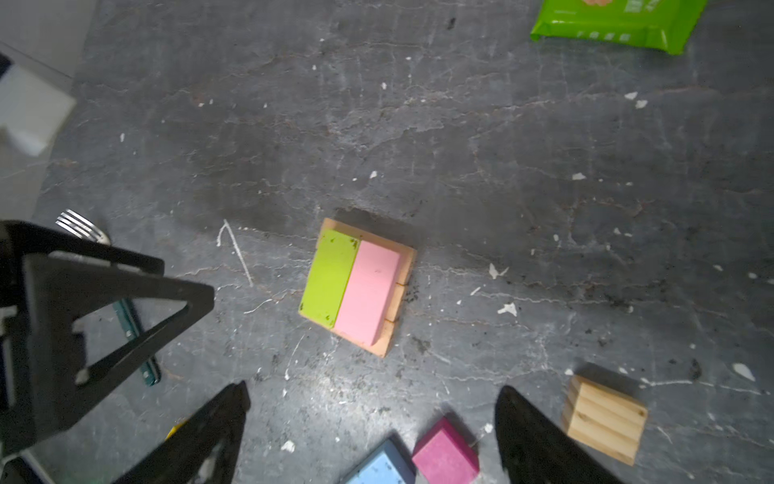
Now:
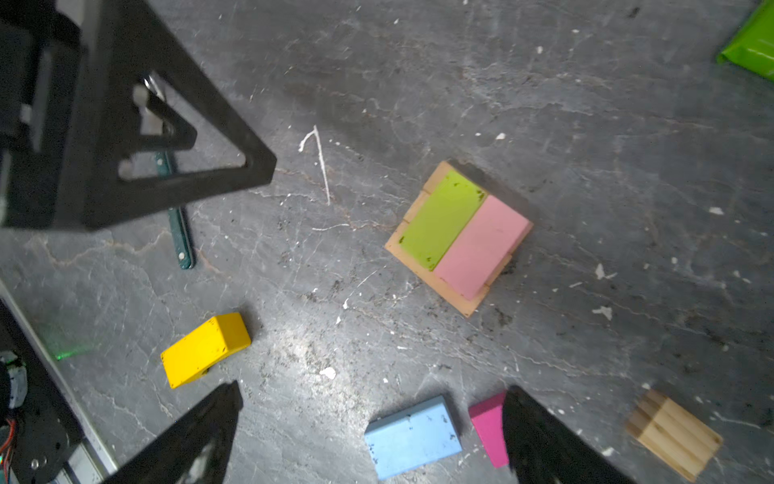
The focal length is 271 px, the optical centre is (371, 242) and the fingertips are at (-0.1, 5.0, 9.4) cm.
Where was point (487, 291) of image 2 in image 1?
[392, 326]
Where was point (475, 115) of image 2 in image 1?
[347, 163]
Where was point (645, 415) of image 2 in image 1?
[570, 405]
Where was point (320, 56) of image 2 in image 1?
[215, 157]
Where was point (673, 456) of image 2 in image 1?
[605, 443]
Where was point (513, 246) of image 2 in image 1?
[397, 279]
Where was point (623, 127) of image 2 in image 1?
[473, 128]
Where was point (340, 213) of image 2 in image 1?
[263, 291]
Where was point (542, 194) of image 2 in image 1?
[422, 215]
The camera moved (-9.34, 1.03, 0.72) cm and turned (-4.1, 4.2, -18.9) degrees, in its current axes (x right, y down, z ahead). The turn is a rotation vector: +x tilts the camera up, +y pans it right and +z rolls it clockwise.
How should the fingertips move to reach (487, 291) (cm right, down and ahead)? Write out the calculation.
Same point in image 1: (392, 326)
Lens distortion: small
With the camera's turn undone = (392, 326) rotated by (4.1, -4.2, 18.9) degrees = (348, 305)
Disparity in x = 348 - 487 = -139 px
Pixels from centre = 348 - 371 = -23 px
Depth = (focal length × move right - pixels from centre × move ahead) / disparity = (271 × (-9.34) - (-23) × 0.72) / (-139) = (-2531.14 - (-16.56)) / (-139) = -2514.58 / (-139) = 18.1 cm
Right of the camera ≈ 7.8 cm
Down from the camera ≈ 3.1 cm
Offset = (right, down, depth) - fingertips = (7.8, 3.1, 18.1) - (-0.1, 5.0, 9.4) = (7.9, -1.9, 8.7) cm
Between the fingers? no
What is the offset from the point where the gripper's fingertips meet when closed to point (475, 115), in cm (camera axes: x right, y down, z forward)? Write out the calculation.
Same point in image 1: (347, 163)
Lens distortion: small
With the camera's turn undone = (347, 163) rotated by (4.1, -4.2, 18.9) degrees = (357, 134)
Disparity in x = 357 - 475 = -118 px
Pixels from centre = 357 - 371 = -14 px
Depth = (focal length × move right - pixels from centre × move ahead) / disparity = (271 × (-9.34) - (-14) × 0.72) / (-118) = (-2531.14 - (-10.08)) / (-118) = -2521.06 / (-118) = 21.4 cm
Right of the camera ≈ 8.2 cm
Down from the camera ≈ -9.4 cm
Offset = (right, down, depth) - fingertips = (8.2, -9.4, 21.4) - (-0.1, 5.0, 9.4) = (8.3, -14.4, 12.0) cm
Between the fingers? no
